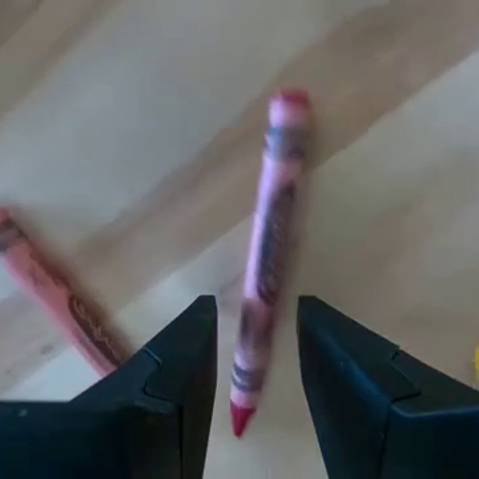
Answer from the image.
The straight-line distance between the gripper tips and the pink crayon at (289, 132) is 5 centimeters.
